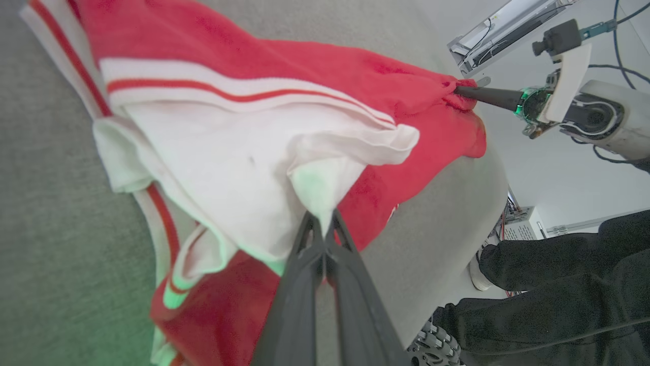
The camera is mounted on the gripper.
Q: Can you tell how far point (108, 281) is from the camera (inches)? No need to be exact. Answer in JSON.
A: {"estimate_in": 4}
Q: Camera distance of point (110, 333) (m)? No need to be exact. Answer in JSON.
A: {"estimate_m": 0.09}
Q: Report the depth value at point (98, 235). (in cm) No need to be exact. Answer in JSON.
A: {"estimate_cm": 9}
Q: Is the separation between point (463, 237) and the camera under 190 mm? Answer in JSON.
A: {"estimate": false}
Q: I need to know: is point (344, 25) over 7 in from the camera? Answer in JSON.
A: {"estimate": true}
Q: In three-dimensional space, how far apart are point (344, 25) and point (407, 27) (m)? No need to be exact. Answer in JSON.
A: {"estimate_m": 0.16}
